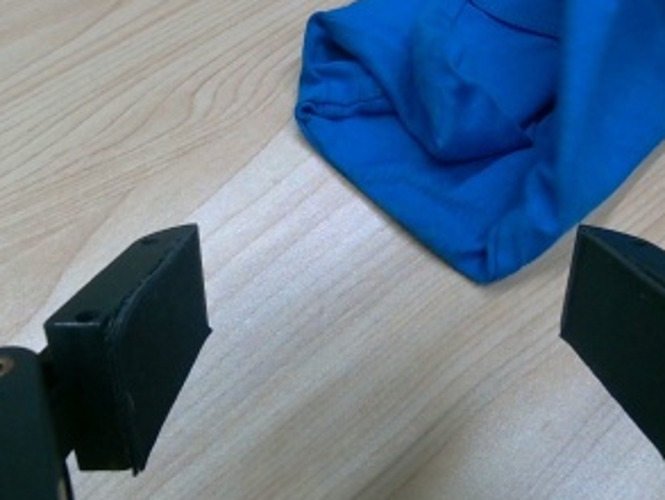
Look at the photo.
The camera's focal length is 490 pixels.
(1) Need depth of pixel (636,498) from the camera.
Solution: 0.118 m
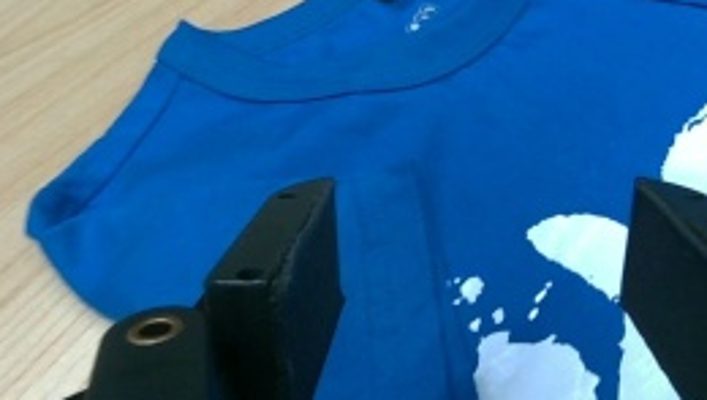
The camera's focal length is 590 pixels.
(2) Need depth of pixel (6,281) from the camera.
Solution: 0.185 m
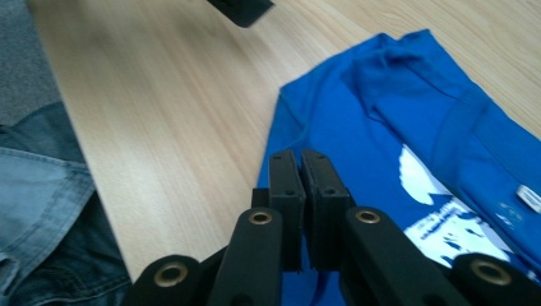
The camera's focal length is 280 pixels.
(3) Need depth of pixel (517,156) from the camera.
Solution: 0.193 m
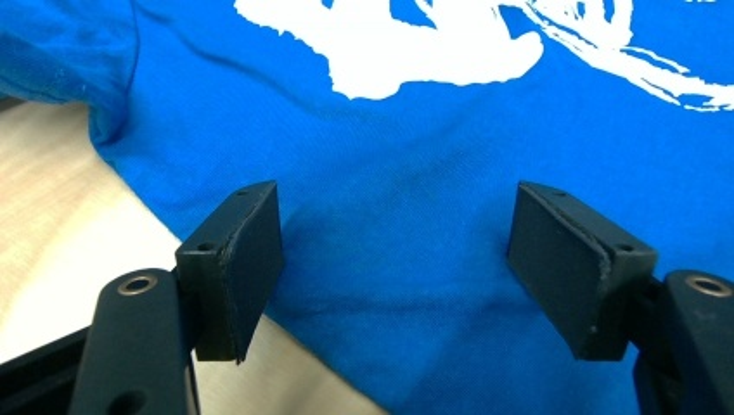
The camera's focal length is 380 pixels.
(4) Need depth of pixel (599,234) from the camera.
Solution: 0.069 m
